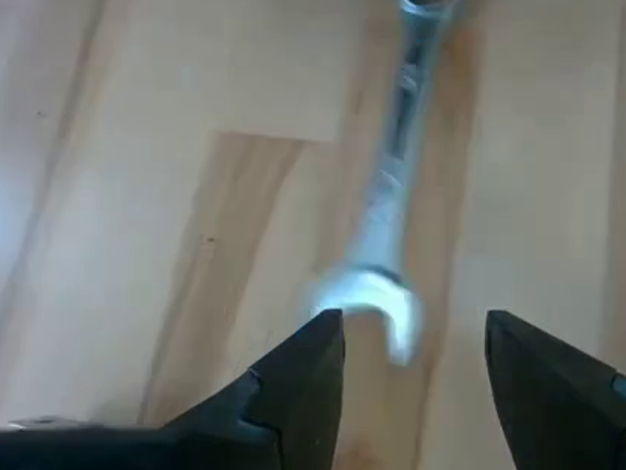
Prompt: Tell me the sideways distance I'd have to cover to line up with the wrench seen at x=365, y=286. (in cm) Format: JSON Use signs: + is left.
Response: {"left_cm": 1.2}

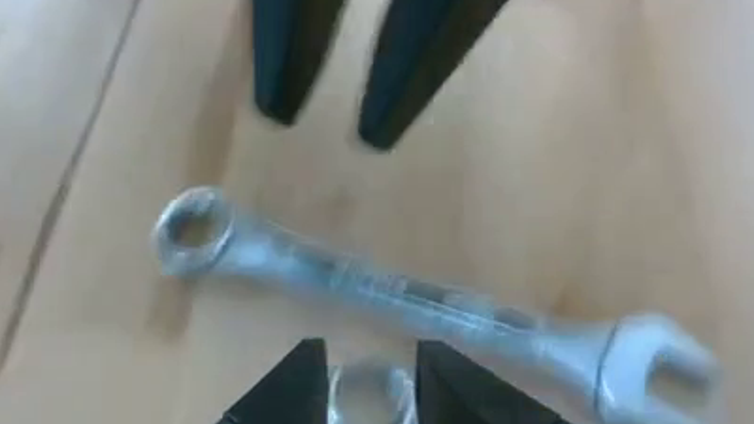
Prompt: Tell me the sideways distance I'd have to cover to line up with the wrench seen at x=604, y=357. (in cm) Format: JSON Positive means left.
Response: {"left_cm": -5.8}

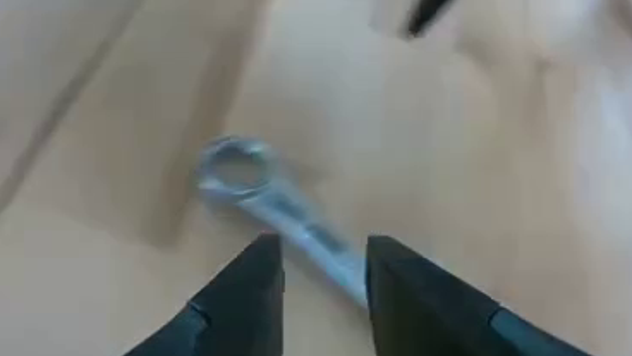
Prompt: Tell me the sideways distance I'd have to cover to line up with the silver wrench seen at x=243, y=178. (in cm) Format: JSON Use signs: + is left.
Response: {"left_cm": 2.0}

